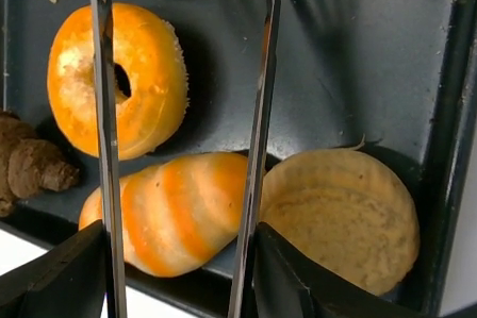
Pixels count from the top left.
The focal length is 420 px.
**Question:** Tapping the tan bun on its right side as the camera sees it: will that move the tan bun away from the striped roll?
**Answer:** no

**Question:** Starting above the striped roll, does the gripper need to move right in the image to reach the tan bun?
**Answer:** yes

